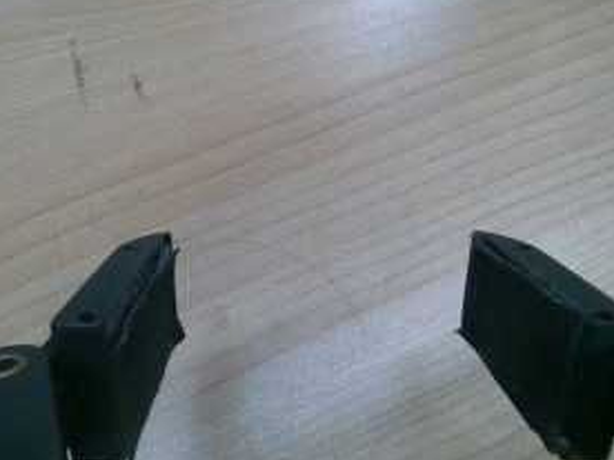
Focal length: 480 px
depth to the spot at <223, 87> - 7 in.
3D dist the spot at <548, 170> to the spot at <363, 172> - 2 in.
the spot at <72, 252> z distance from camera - 6 in.
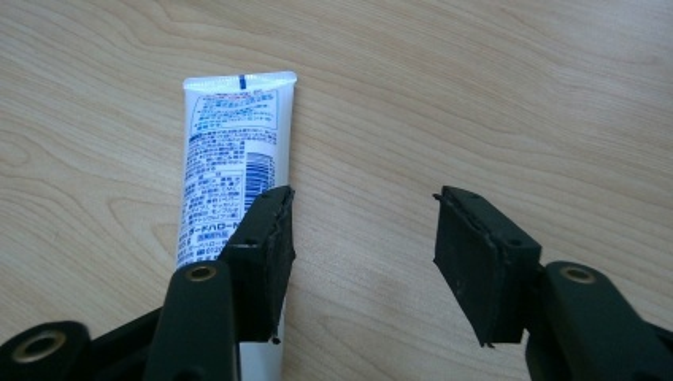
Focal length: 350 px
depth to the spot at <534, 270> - 3 in.
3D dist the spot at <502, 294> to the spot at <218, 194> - 4 in.
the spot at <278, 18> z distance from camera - 9 in.
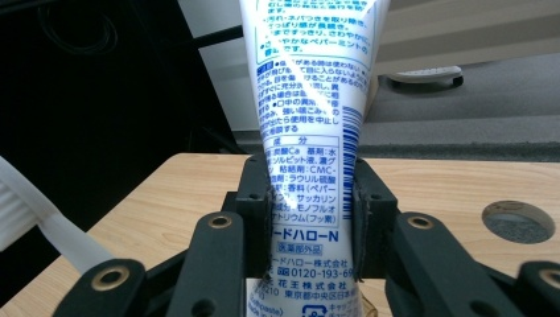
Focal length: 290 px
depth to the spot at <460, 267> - 2 in.
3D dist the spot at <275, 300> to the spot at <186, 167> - 19 in.
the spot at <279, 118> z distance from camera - 3 in.
